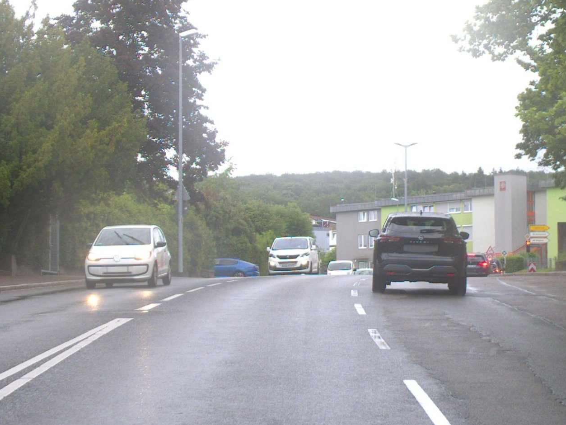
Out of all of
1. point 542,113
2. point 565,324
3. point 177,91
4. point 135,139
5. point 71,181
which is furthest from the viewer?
point 177,91

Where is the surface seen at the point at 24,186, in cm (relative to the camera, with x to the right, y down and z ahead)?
(-715, -70, 4272)

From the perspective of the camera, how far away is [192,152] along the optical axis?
2767 inches

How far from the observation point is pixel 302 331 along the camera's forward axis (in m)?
17.9

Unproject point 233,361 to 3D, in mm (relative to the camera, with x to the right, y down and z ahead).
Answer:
(-460, 1375, 14392)

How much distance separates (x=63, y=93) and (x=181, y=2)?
27071 millimetres

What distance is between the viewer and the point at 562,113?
51510 mm

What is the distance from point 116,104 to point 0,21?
15.5 ft

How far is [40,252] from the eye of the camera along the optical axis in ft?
161

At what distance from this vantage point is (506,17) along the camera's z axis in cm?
3284

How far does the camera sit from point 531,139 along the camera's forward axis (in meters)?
60.9

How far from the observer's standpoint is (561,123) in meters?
52.0

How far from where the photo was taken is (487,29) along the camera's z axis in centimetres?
3419

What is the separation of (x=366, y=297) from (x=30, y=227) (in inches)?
968

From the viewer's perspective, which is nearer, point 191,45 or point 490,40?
point 490,40

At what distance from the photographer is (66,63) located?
1804 inches

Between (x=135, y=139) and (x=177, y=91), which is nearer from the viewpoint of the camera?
(x=135, y=139)

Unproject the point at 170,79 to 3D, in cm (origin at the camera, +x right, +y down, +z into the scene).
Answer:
(-495, -582, 6811)

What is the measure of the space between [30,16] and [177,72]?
25.2m

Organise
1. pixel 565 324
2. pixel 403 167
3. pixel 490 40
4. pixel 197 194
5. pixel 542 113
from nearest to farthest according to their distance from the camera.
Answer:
pixel 565 324 < pixel 403 167 < pixel 490 40 < pixel 542 113 < pixel 197 194

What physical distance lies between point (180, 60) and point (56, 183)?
2218cm

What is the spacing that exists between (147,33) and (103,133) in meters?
27.6
